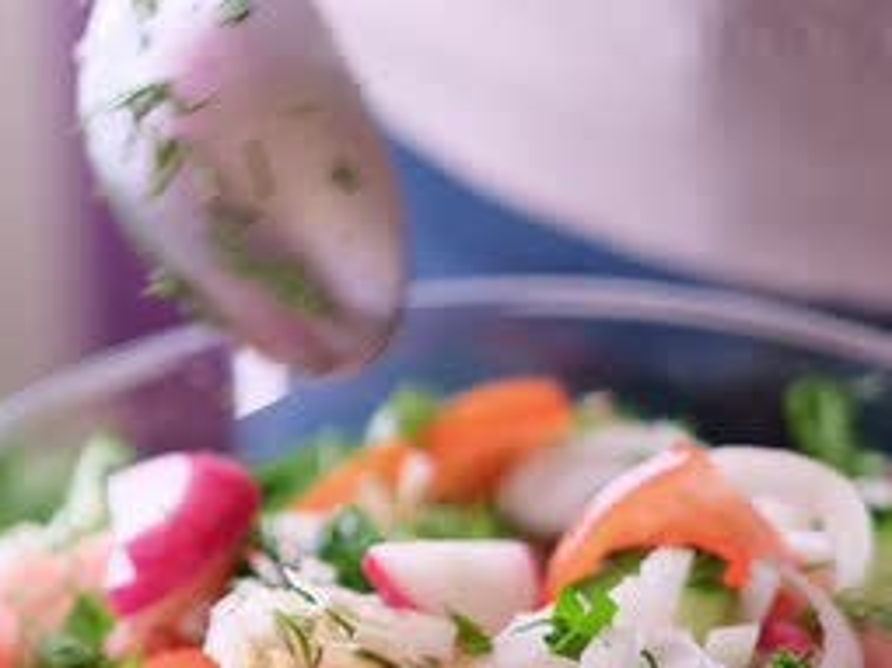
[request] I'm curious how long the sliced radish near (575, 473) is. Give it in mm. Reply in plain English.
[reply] It's about 32 millimeters long.
